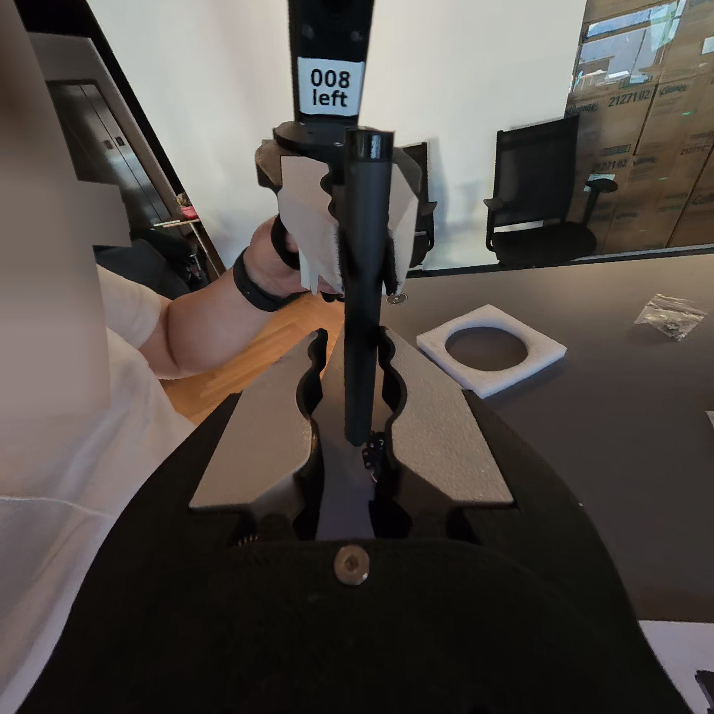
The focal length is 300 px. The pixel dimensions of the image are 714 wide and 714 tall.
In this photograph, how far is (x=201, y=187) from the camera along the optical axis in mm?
2486

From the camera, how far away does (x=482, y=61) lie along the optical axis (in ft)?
5.53

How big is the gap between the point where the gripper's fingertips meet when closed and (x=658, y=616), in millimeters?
242

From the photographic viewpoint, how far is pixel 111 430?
0.23m

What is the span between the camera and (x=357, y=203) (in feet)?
0.34

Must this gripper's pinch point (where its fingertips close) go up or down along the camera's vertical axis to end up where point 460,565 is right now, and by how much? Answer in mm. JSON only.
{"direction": "down", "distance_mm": 48}

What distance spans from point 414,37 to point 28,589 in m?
2.49

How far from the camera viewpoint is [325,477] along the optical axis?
280 millimetres

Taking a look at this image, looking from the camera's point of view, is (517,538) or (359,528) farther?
(359,528)

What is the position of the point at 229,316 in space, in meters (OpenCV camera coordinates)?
(-0.142, -0.045, 0.334)

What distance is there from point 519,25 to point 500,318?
218.0 cm

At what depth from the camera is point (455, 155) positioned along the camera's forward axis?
2000mm

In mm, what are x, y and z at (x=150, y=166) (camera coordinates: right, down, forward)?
(-3117, -2871, 4512)

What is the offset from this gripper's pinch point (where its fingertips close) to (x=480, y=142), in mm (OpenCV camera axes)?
(799, -1371, 1778)

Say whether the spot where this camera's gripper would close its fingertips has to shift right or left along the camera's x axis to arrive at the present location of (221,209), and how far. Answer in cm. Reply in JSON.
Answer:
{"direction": "left", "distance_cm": 116.4}

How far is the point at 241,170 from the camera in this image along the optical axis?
2342 millimetres

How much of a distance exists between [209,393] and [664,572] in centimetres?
222.0

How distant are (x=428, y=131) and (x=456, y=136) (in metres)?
0.19

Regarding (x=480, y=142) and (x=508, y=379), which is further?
(x=480, y=142)

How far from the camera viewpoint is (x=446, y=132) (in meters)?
1.93

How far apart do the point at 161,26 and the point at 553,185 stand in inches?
103.47

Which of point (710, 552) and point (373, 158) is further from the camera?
point (710, 552)

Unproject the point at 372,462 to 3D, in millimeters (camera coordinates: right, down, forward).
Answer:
(13, 85, 242)

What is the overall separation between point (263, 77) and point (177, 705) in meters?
2.71

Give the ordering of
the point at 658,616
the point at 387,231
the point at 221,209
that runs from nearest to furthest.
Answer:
the point at 387,231 < the point at 658,616 < the point at 221,209

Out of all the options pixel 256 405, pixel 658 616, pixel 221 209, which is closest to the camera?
pixel 256 405

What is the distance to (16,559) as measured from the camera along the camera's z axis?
157 millimetres
